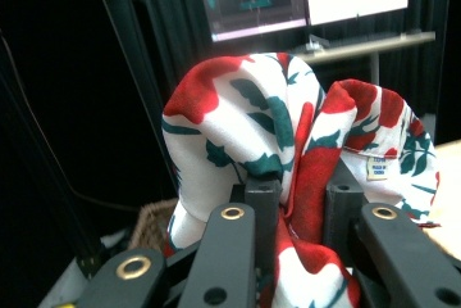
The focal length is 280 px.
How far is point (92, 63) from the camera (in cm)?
103.8
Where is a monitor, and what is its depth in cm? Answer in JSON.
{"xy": [240, 18], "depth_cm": 158.2}
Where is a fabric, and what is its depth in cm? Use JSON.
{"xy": [255, 122], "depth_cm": 9.0}
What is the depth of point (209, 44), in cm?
179.4
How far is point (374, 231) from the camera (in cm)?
6.8
